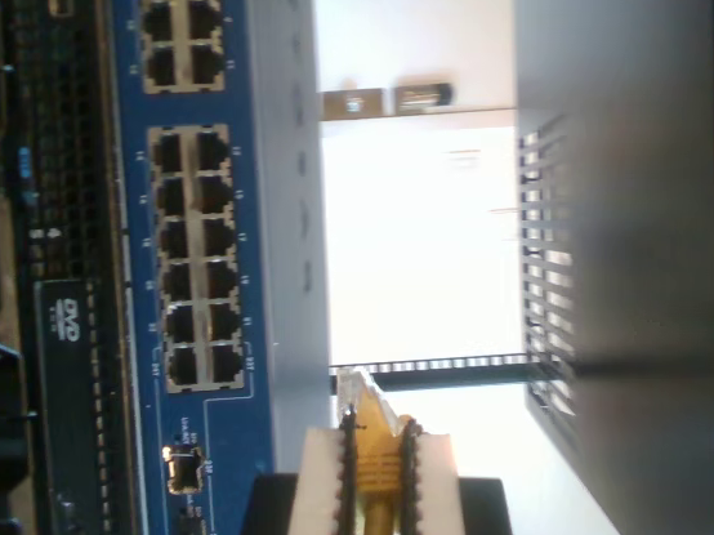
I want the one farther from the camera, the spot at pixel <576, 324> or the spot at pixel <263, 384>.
The spot at pixel <576, 324>.
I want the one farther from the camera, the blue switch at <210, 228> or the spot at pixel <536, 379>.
The spot at pixel <536, 379>.
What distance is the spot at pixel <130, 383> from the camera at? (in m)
0.259 meters.
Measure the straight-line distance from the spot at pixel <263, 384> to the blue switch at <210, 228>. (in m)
0.055 meters.
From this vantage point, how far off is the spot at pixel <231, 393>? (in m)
0.264 meters.
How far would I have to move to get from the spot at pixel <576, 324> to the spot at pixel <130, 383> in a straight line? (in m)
0.304 meters.
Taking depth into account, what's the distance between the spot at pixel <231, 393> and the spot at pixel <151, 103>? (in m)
0.098 meters.
